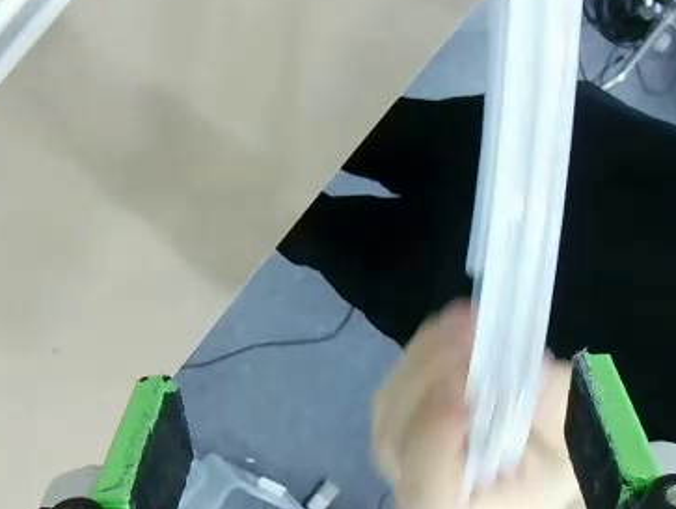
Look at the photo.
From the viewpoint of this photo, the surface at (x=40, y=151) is 41.2 centimetres away.
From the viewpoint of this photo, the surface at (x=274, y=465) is 185.6 centimetres away.
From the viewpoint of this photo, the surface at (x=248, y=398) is 173.5 centimetres away.
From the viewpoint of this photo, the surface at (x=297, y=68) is 49.1 centimetres away.
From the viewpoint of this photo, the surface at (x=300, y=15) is 47.7 centimetres away.
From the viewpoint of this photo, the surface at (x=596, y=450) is 10.8 centimetres away.
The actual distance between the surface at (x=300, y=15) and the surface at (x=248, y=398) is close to 138.8 centimetres.
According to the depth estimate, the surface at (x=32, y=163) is 41.2 centimetres from the camera.
